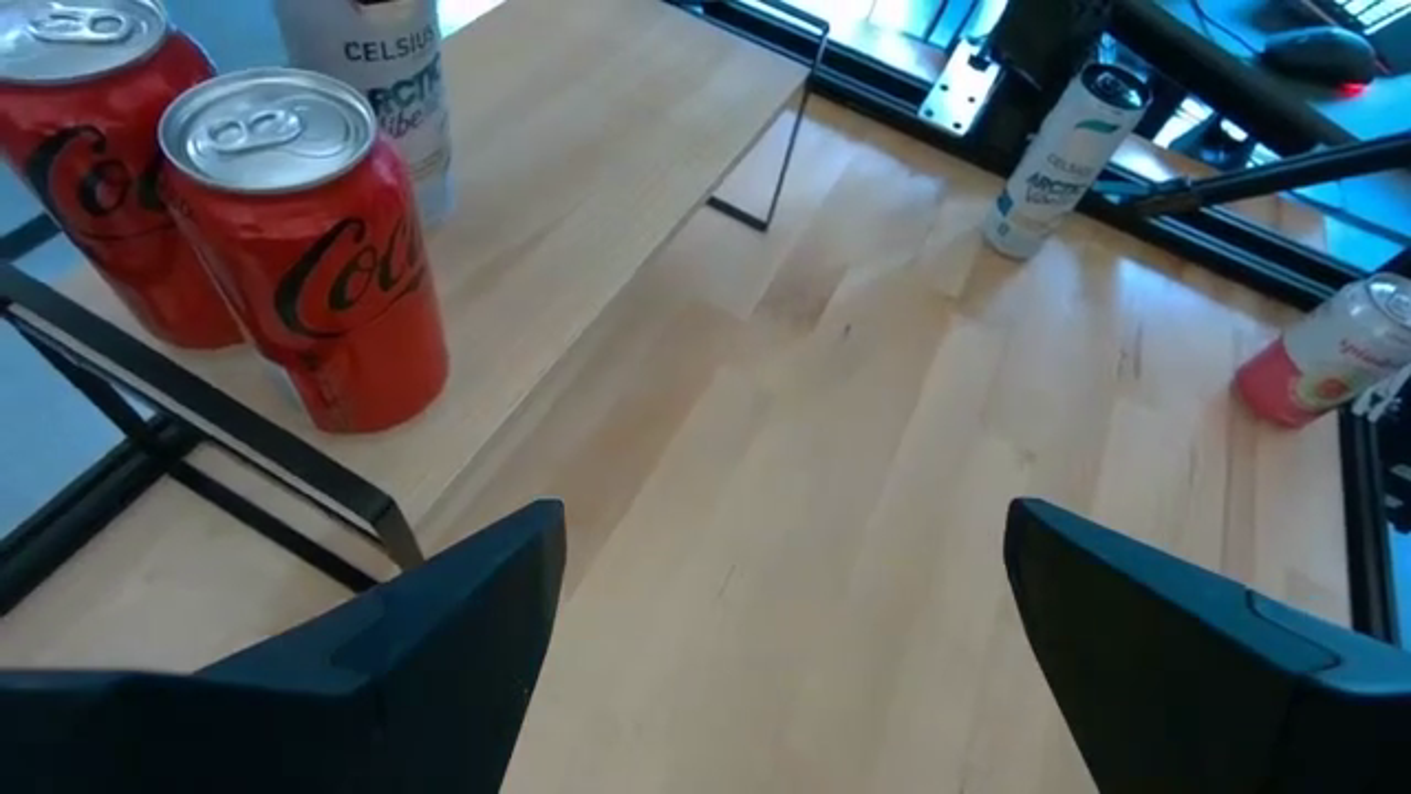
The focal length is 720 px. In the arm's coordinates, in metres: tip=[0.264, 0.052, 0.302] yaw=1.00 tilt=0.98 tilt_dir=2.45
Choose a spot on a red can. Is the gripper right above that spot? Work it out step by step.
Red can: pixel (100, 65)
Where the gripper would land: below the picture
Offset right in the picture: about -0.185 m
Offset up in the picture: about 0.153 m
Picture right, in the arm's axes = (cos(yaw), sin(yaw)) = (cos(1.00), sin(1.00)) = (0.540, 0.841)
Picture up, in the arm's axes = (-sin(yaw), cos(yaw)) = (-0.841, 0.540)
Move = offset right * picture right + offset up * picture up = -0.185 * (0.540, 0.841) + 0.153 * (-0.841, 0.540) = (-0.229, -0.073) m
Goal = tip + move = (0.264, 0.052) + (-0.229, -0.073) = (0.035, -0.021) m
Length of the move = sqrt((-0.229)^2 + (-0.073)^2) = 0.240 m
Lined up (within 0.02 m)? 0.240 >= 0.02, so no
